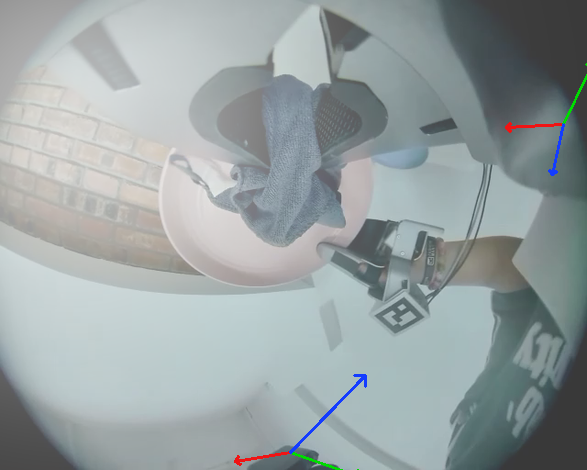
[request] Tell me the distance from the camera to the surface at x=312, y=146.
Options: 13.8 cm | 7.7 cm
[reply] 7.7 cm
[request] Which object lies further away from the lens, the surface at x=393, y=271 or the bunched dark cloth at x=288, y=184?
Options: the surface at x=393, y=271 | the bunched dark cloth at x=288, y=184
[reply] the surface at x=393, y=271
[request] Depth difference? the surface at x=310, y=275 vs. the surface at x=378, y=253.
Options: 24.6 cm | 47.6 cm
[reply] 47.6 cm
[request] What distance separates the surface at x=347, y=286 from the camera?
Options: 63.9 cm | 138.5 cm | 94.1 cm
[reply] 63.9 cm
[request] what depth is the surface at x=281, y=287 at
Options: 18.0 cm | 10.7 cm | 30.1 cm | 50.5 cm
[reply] 50.5 cm
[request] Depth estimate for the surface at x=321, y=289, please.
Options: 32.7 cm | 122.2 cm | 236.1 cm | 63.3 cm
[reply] 63.3 cm
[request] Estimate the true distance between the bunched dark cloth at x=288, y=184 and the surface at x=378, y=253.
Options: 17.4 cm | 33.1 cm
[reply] 17.4 cm
